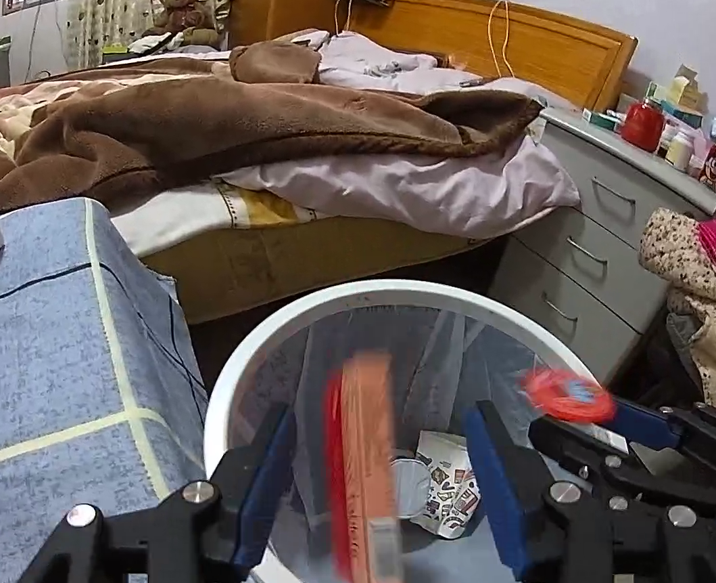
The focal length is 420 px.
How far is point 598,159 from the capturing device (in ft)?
2.120

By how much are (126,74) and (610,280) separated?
5.165 ft

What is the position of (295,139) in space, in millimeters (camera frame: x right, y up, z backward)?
(-95, 229, -595)

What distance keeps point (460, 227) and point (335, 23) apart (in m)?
1.609

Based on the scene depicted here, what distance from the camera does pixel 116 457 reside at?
16.8 centimetres

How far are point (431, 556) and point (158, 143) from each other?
25.36 inches

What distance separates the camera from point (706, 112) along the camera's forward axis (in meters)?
0.717

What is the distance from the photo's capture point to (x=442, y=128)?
0.725m

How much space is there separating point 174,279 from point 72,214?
0.738ft

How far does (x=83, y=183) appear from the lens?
508 millimetres

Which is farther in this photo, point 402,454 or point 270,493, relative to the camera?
point 402,454

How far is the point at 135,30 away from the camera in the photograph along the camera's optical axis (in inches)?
71.96

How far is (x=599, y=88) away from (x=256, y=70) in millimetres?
873

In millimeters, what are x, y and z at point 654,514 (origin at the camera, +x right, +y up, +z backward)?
(60, -45, -59)

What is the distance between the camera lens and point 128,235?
515 millimetres

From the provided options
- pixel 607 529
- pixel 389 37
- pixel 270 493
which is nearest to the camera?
pixel 607 529

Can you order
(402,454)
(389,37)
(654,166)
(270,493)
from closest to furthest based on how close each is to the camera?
(270,493), (402,454), (654,166), (389,37)

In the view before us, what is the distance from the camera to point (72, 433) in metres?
0.171

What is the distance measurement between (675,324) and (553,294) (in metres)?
0.393

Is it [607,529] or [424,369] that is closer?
[607,529]

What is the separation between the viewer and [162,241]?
528mm

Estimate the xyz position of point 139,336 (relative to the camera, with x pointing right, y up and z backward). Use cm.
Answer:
(-15.4, -3.0, -26.4)

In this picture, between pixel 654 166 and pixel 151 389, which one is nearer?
pixel 151 389
